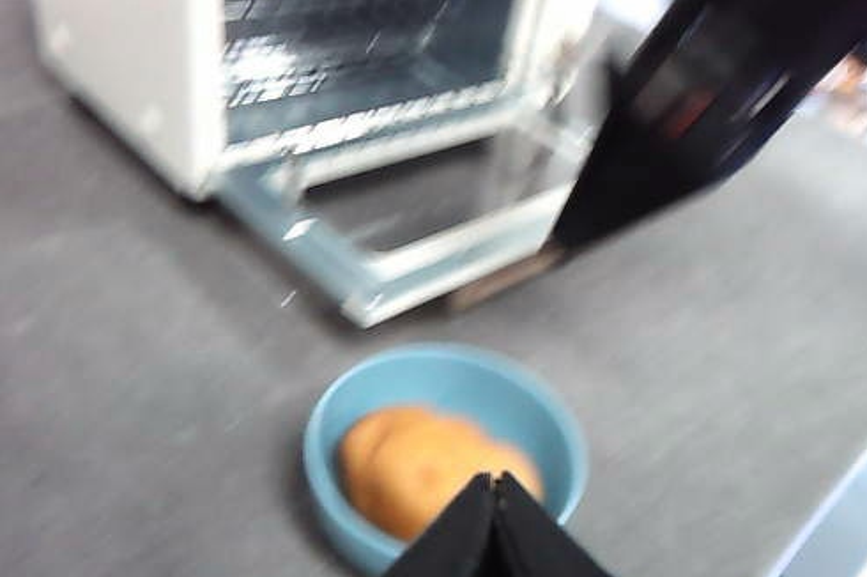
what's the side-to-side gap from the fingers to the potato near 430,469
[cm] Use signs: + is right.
-2.7
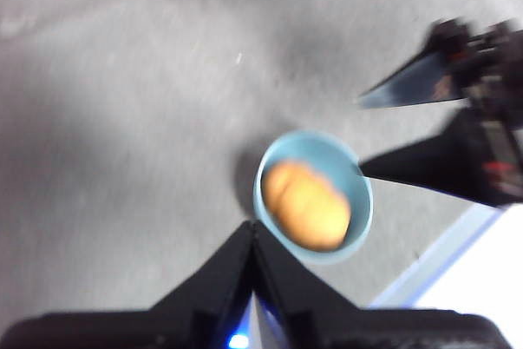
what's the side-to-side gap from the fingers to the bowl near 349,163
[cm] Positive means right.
9.8
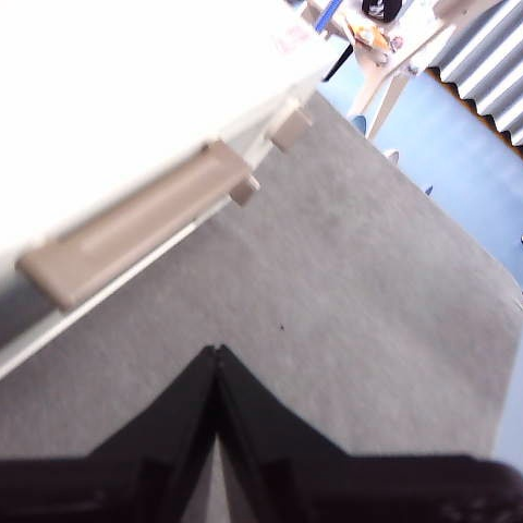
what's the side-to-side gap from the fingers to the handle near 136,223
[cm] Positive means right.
-3.6
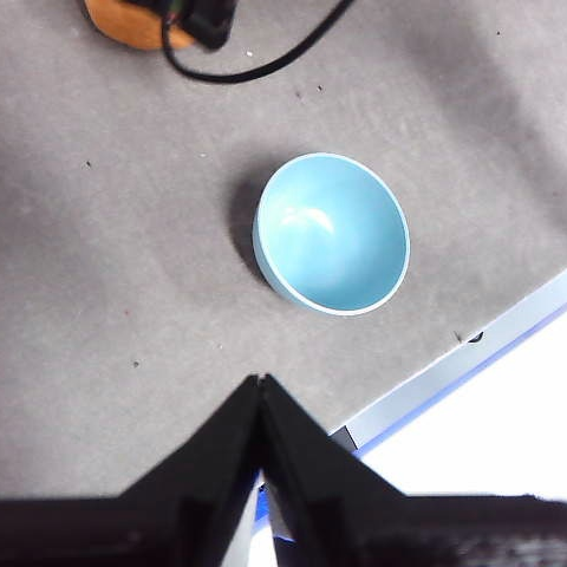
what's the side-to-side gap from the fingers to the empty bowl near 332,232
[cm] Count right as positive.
5.8
